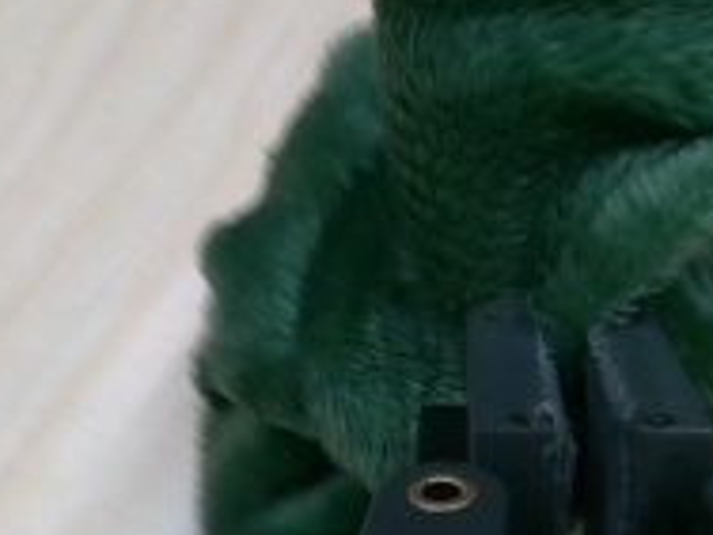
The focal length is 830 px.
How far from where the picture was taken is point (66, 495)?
0.612 ft

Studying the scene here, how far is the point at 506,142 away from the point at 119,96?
0.629 feet

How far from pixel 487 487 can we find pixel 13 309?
17.7 centimetres

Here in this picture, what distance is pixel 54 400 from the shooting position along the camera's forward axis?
0.202 metres

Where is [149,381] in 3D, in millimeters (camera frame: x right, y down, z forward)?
(-47, 27, 201)

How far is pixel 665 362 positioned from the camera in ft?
0.279

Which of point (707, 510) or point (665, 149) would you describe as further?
point (665, 149)

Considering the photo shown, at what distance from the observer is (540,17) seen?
0.308 ft

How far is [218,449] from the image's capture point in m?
0.160

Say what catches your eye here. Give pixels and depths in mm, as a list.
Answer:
- plush fur (589,180): 97 mm

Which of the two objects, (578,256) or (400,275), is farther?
(400,275)

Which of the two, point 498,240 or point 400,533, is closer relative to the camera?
point 400,533

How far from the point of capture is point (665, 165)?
91 mm

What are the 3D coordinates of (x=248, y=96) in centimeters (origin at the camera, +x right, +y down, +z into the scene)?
(-3.1, -5.1, 25.9)

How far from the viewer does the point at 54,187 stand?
245 mm

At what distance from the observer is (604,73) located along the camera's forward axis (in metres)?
0.091

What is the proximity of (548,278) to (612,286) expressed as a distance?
0.011m
